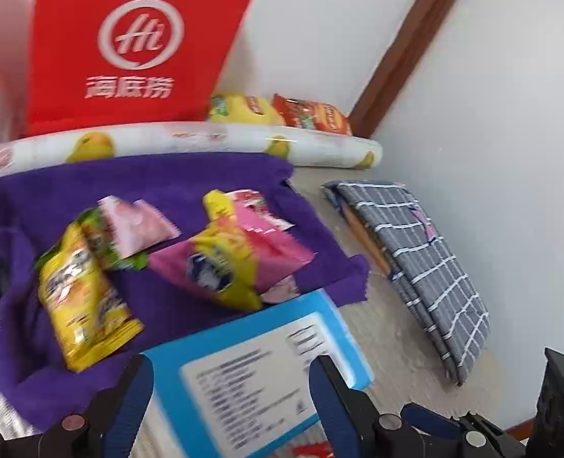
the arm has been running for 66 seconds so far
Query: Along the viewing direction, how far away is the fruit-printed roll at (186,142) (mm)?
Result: 330 millimeters
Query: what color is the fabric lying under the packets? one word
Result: purple
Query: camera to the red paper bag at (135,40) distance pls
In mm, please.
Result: 251 millimeters
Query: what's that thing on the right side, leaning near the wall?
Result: a dark checked fabric item
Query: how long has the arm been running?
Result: it's been running for 66 seconds.
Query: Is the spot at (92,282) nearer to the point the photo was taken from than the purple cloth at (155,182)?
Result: yes
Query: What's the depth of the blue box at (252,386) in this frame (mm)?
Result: 167 millimeters
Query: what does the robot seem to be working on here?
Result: sorting or picking up packets
